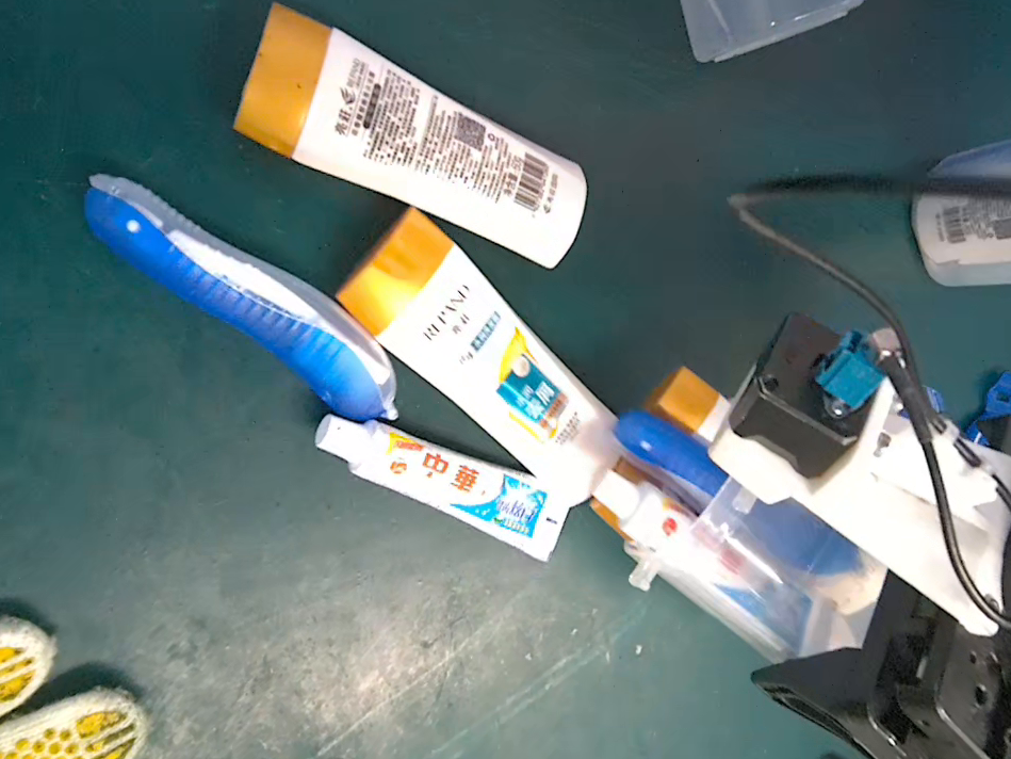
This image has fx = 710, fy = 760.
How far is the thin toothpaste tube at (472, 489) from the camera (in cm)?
27.7
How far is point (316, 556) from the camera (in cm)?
25.1
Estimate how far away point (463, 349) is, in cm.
25.2
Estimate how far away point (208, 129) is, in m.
0.227
